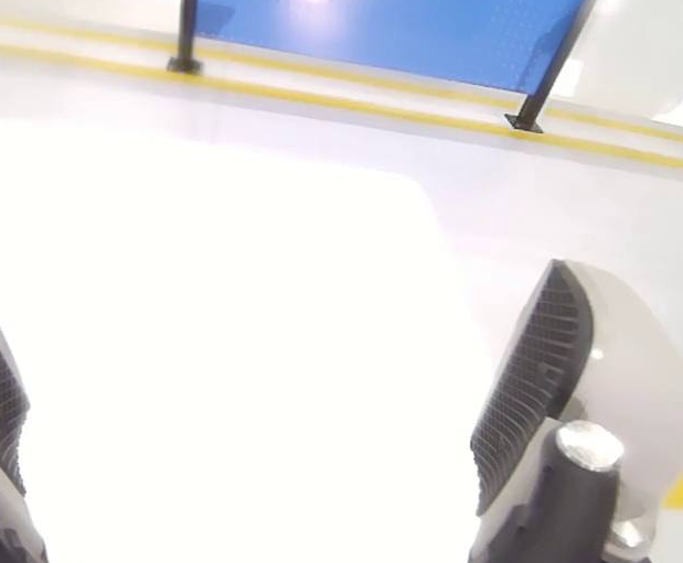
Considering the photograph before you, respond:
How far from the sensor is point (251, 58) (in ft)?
6.919

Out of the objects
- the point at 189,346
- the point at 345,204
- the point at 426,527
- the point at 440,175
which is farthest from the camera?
the point at 440,175

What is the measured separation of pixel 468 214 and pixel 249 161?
1.382 m

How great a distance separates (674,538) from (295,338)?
1.080 metres

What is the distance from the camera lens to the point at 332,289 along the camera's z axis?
1.379 feet

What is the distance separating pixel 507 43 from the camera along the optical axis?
2.188 meters

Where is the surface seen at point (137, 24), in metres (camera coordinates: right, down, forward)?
(-0.794, -1.002, 1.963)

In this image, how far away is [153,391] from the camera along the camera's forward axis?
1.026ft

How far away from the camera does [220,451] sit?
297mm

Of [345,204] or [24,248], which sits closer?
[24,248]

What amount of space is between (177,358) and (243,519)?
113mm

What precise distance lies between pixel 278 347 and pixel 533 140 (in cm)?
224.5

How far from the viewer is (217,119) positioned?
184.8 centimetres

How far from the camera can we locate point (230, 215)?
17.89 inches

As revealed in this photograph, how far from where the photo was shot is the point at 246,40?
2061 mm

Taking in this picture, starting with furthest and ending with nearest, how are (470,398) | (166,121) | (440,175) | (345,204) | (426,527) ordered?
(440,175)
(166,121)
(345,204)
(470,398)
(426,527)

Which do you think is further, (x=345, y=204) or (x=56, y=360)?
(x=345, y=204)

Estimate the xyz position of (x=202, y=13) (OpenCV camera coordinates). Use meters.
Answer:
(-0.534, -1.029, 1.969)

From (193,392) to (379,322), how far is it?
151 millimetres

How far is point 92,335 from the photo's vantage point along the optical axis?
0.330 meters

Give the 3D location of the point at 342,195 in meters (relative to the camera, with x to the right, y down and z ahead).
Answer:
(-0.001, -0.082, 0.517)

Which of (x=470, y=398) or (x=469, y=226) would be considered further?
(x=469, y=226)

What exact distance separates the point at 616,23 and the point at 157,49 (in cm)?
181.3
